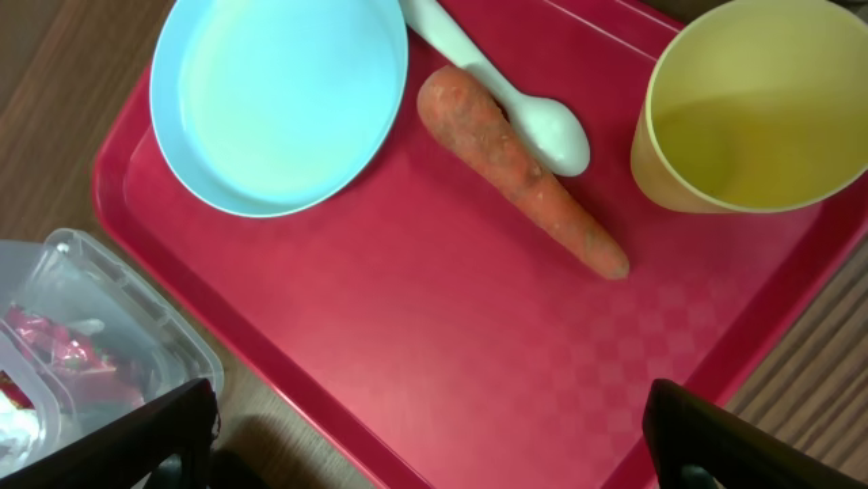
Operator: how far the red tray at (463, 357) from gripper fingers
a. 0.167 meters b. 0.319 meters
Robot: a
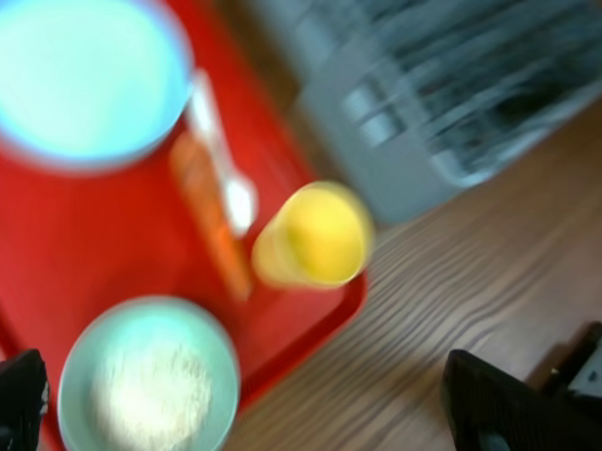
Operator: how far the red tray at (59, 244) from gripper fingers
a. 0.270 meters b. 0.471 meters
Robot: a
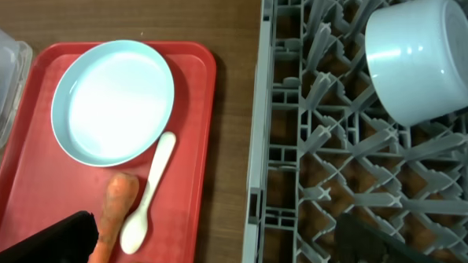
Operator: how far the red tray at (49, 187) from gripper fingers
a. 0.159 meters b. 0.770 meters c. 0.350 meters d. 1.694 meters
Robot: c
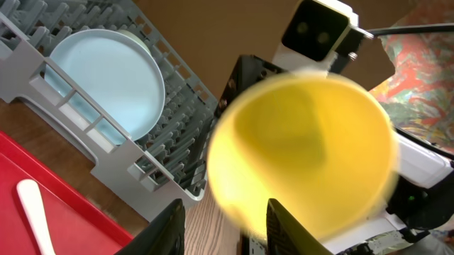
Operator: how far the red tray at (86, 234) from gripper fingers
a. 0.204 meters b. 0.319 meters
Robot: b
